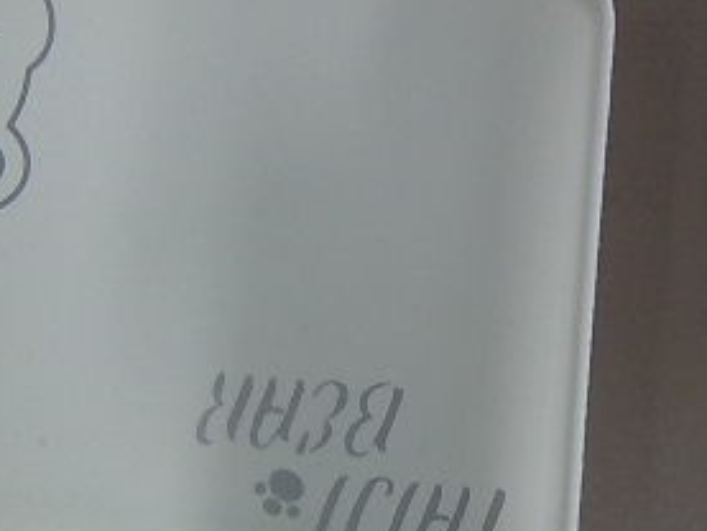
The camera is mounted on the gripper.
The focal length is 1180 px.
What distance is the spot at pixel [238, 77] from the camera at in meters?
0.385 meters
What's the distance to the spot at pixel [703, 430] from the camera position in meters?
0.365 meters
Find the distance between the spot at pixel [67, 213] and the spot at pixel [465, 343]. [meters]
0.137 meters
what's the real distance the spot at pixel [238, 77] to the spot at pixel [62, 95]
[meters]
0.059 meters
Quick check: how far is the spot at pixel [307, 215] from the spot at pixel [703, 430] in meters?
0.143 meters
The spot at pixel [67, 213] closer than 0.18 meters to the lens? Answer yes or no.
No
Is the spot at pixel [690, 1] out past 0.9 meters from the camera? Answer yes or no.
No
